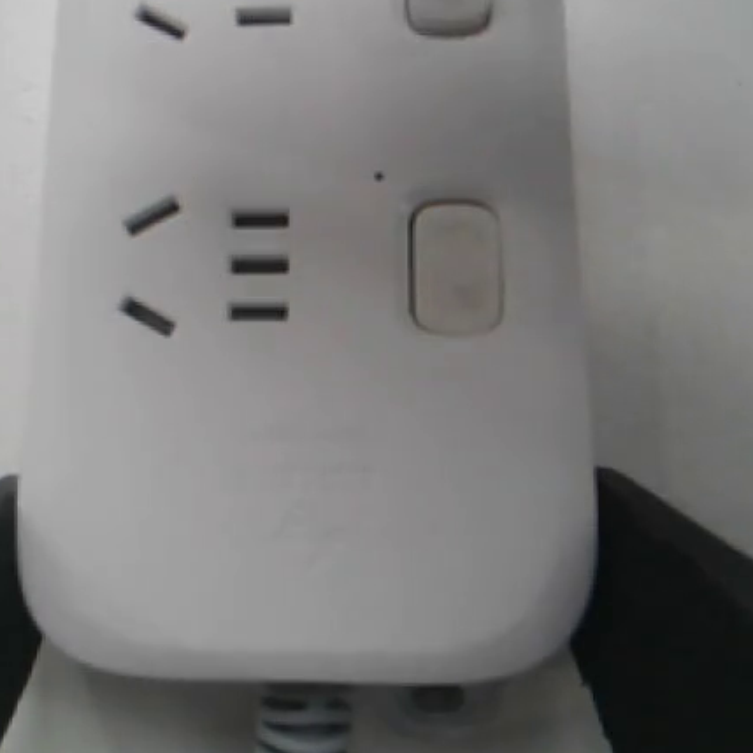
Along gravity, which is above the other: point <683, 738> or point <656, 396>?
Point <683, 738>
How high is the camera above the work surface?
5.3in
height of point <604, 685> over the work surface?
0.6in
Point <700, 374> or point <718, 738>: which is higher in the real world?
Point <718, 738>
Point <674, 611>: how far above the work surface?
1.3in
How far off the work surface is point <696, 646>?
1.5in
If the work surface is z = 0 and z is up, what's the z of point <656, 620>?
1.2in
